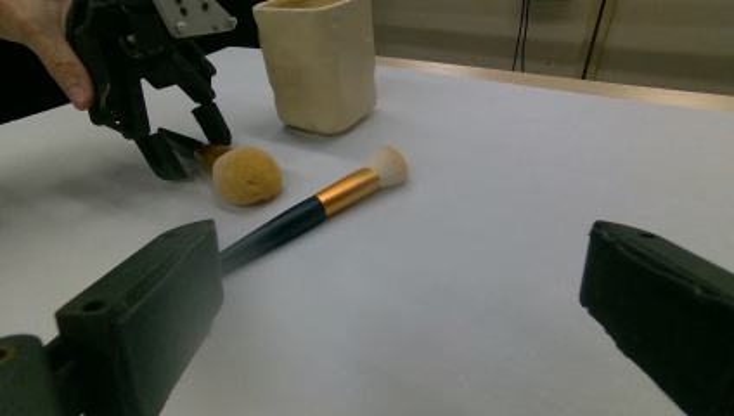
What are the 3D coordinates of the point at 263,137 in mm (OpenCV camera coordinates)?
(-97, -66, 357)

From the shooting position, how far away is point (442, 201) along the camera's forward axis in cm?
25.4

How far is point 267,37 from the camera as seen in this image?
0.312 m

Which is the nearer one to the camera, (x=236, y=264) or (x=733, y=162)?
(x=236, y=264)

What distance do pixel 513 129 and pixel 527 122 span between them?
0.061 ft

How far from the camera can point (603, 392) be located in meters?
0.148

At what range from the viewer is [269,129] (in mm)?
372

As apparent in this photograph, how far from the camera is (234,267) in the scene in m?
0.220

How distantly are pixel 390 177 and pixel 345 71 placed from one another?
0.364 ft

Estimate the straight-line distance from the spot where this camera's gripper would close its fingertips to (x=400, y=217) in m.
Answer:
0.135

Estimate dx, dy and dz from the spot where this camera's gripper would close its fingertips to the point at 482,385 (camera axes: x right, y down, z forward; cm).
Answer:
(3.9, 6.7, 4.3)

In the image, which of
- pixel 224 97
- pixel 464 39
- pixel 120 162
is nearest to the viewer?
pixel 120 162

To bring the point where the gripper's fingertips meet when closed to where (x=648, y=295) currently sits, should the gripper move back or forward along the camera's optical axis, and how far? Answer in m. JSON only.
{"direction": "back", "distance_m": 0.040}

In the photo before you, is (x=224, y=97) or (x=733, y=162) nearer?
(x=733, y=162)

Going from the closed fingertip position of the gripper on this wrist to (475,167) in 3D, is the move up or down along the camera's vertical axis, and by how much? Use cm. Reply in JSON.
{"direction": "up", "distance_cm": 3.7}

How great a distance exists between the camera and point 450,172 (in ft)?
0.928

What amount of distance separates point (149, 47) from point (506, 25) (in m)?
1.366

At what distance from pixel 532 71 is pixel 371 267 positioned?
141.5 cm

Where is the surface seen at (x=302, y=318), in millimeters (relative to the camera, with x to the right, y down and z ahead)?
(-33, 56, 190)

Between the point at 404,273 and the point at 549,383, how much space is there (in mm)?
85

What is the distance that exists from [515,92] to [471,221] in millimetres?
219

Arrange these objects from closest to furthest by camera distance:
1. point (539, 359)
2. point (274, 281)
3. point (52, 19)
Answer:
point (539, 359)
point (274, 281)
point (52, 19)

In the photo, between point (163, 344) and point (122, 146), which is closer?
point (163, 344)

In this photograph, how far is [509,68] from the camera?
1.402 meters

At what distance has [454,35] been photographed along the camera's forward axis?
1454mm

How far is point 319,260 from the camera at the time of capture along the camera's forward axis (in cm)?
22.2

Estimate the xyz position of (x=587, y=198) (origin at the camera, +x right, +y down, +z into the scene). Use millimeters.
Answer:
(144, -6, 244)
